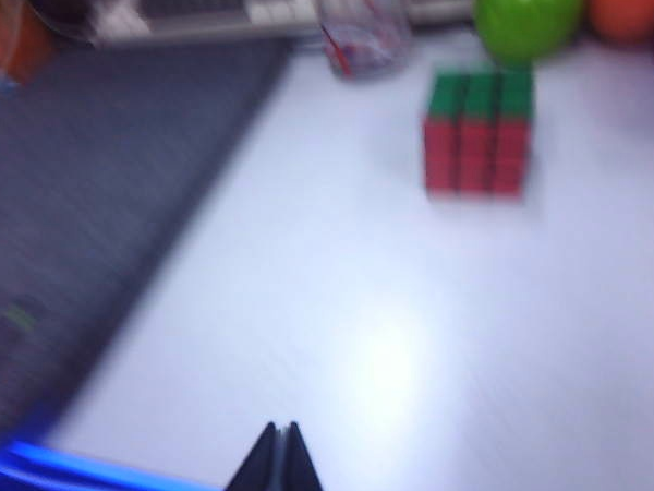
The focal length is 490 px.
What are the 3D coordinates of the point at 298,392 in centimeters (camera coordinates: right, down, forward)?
(-1.3, 6.8, 23.2)

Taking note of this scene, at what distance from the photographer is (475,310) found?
0.247 m

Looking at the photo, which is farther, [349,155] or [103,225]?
[349,155]

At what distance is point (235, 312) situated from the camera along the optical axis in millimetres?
272

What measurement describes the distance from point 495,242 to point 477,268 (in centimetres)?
2.2

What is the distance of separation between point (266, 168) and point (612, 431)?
262 millimetres

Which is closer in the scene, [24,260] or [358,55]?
[24,260]

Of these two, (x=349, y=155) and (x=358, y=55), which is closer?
(x=349, y=155)

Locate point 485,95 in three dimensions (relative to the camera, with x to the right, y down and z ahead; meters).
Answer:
(0.089, -0.084, 0.277)

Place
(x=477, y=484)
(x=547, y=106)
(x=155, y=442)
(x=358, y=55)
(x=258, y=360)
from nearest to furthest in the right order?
(x=477, y=484) < (x=155, y=442) < (x=258, y=360) < (x=547, y=106) < (x=358, y=55)

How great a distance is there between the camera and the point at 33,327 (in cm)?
25.4

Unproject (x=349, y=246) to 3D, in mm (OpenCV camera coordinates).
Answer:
(13, 0, 292)

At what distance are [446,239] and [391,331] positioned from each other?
0.069 m

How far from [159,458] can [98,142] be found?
0.261 m

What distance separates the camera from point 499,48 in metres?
0.386

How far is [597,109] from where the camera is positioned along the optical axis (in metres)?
0.342

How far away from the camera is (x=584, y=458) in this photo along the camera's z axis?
19.1cm

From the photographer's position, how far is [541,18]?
1.170 ft

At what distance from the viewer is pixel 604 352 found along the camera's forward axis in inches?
8.65

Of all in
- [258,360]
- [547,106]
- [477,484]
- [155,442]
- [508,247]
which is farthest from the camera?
[547,106]

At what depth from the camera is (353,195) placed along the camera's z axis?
323mm

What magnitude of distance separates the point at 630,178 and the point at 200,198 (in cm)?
27.0

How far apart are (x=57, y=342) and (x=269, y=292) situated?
10.8 cm
